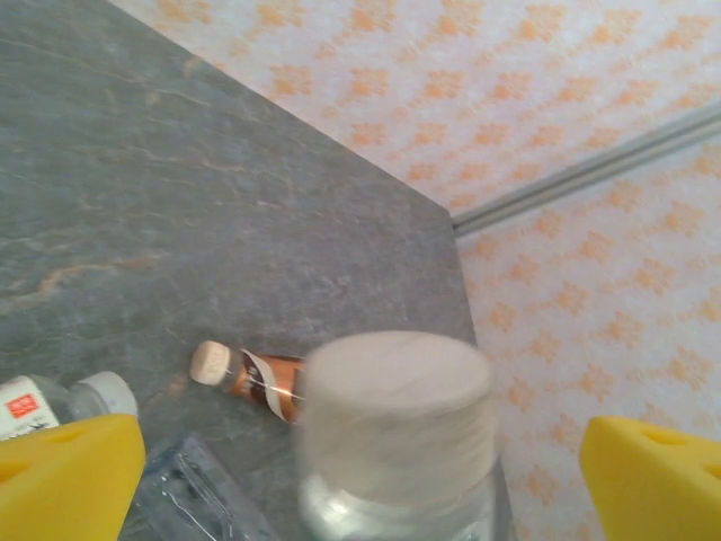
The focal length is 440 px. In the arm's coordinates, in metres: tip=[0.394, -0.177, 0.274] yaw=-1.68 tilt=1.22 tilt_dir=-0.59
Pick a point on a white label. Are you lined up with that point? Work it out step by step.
White label: pixel (26, 411)
Where the gripper would land, going straight down: left of the image
Error right in the image ≈ -0.007 m, ignoring height (the point only appears right of the landing spot because of the viewpoint)
Error up in the image ≈ 0.034 m
Image right, in the arm's axes = (cos(yaw), sin(yaw)) = (cos(-1.68), sin(-1.68)) = (-0.109, -0.994)
Image up, in the arm's axes = (-sin(yaw), cos(yaw)) = (0.994, -0.109)
Move = error right × image right + error up × image up = -0.007 × (-0.109, -0.994) + 0.034 × (0.994, -0.109) = (0.035, 0.003) m
Target = tip + move = (0.394, -0.177) + (0.035, 0.003) = (0.429, -0.174) m
Length of the move = √(0.035² + 0.003²) = 0.035 m
Lined up (within 0.02 m)? 0.035 ≥ 0.02, so no
